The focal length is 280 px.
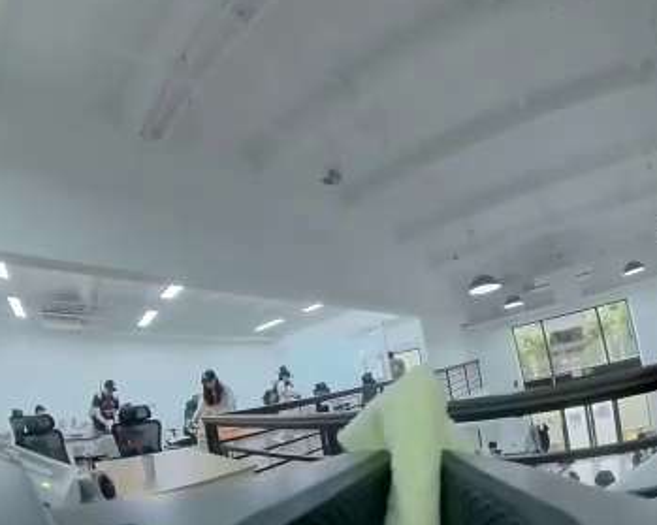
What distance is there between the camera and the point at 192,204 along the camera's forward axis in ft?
9.071

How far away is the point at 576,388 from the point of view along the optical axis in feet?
1.851

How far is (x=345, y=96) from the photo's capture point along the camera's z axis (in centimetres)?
267.5

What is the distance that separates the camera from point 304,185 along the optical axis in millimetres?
3817

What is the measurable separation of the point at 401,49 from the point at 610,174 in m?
3.798

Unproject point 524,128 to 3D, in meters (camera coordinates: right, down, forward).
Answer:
(2.304, -1.799, 2.858)

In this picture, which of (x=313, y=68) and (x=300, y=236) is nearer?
(x=313, y=68)

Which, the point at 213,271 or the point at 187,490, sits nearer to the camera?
the point at 187,490

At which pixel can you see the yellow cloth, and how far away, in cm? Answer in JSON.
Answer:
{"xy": [409, 495], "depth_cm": 7.2}

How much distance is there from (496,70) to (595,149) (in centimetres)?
217.9

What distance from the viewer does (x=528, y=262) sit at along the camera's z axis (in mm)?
5182

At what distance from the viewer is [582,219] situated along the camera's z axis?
3954 mm

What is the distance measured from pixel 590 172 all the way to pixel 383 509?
200.15 inches

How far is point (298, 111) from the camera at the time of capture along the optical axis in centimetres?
280.7

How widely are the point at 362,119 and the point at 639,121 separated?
368.6 cm

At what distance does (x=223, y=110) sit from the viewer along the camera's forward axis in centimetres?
264.3

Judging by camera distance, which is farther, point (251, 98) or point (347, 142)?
point (347, 142)

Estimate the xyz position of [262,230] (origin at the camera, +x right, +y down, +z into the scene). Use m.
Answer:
(-0.741, -0.361, 3.296)
